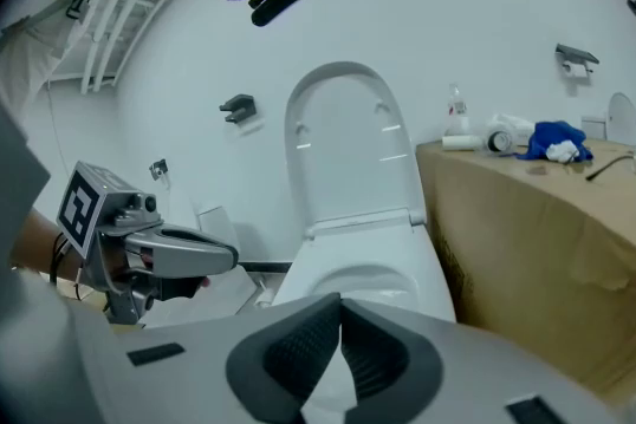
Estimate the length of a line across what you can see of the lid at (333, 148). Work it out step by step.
Real size ≈ 36.8 cm
Opposite edges: (286, 155), (408, 139)
Size in pixels = √((408 - 286)² + (155 - 139)²) = 123 px
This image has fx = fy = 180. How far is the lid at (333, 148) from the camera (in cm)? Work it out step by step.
Depth = focal length × real size / size in pixels = 180 × 36.8 / 123 = 53.9 cm
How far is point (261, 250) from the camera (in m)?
1.159
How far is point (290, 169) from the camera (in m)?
0.528
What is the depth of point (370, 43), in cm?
57.5
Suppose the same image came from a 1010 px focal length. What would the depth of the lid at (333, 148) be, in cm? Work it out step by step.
Depth = focal length × real size / size in pixels = 1010 × 36.8 / 123 = 302.2 cm
